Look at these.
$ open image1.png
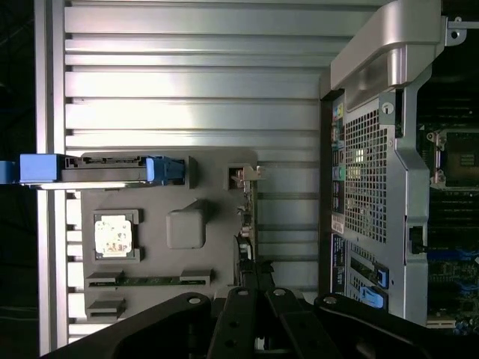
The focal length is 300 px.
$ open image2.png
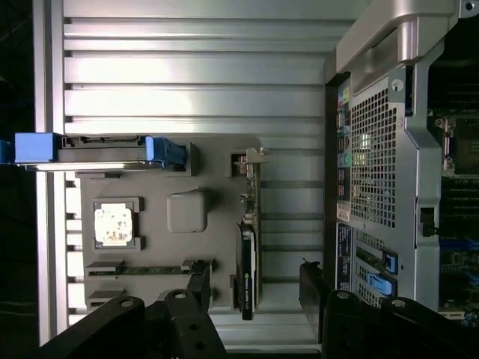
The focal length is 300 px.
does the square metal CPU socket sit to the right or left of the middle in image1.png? Left.
